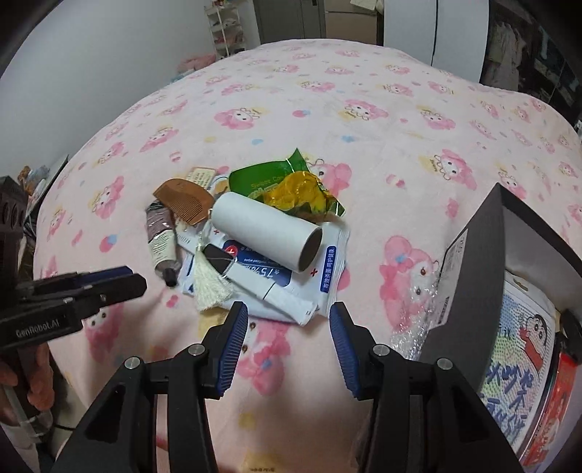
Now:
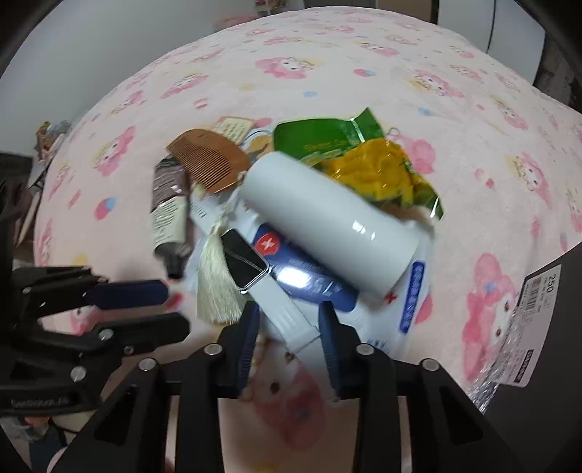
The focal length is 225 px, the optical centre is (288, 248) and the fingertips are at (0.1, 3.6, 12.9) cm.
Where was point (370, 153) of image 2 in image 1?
[289, 182]
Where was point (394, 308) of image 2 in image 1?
[316, 278]
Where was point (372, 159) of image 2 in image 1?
[291, 186]
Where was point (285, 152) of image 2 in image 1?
[237, 191]
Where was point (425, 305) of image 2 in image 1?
[343, 275]
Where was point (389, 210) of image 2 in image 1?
[306, 218]
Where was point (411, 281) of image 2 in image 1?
[326, 259]
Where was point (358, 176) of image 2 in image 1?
[283, 199]
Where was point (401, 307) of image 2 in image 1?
[320, 277]
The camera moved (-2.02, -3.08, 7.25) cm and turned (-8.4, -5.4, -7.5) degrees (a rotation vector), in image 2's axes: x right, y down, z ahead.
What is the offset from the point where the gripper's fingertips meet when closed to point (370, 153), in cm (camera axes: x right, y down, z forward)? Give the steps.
In image 1: (289, 182)
Lens distortion: too large to triangulate
Estimated depth ≈ 12.3 cm
Right of the camera ≈ 5.1 cm
Down from the camera ≈ -5.9 cm
From the fingertips = (right, down, depth) - fingertips = (5.1, -5.9, 12.3) - (0.1, 3.6, 12.9) = (5.0, -9.5, -0.6) cm
Between the fingers? no
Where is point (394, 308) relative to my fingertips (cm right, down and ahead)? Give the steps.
In image 1: (316, 278)
Lens distortion: too large to triangulate
Estimated depth ≈ 11.1 cm
Right of the camera ≈ 5.9 cm
Down from the camera ≈ 3.3 cm
From the fingertips = (right, down, depth) - fingertips = (5.9, 3.3, 11.1) - (0.1, 3.6, 12.9) = (5.8, -0.3, -1.8) cm
Between the fingers? no
